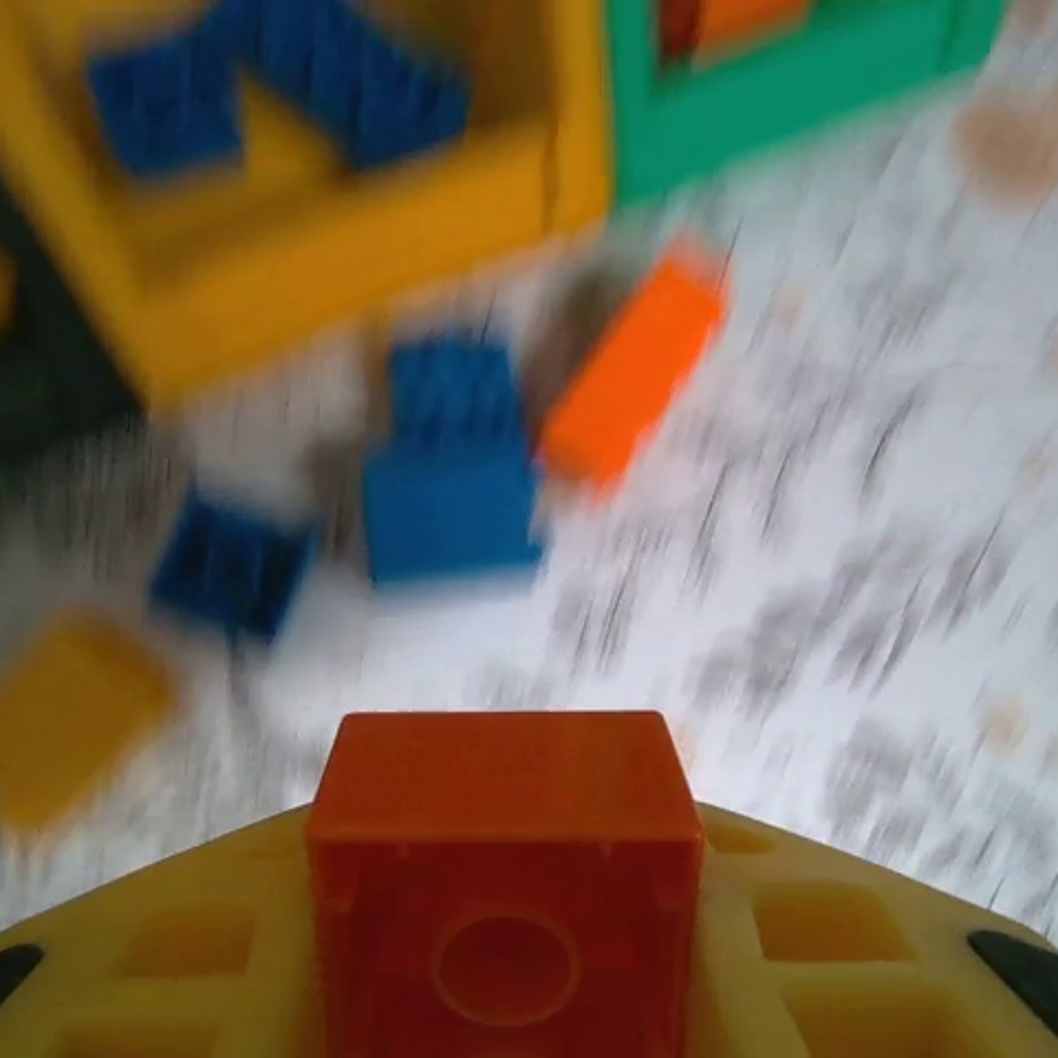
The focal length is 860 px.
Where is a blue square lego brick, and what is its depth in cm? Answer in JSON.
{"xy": [166, 93], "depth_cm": 20.8}
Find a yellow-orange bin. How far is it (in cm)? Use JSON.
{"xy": [201, 274], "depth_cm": 18.0}
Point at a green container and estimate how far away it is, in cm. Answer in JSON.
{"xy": [686, 115], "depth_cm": 20.5}
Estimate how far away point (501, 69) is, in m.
0.208
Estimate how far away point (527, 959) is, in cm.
6.8
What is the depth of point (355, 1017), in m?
0.068
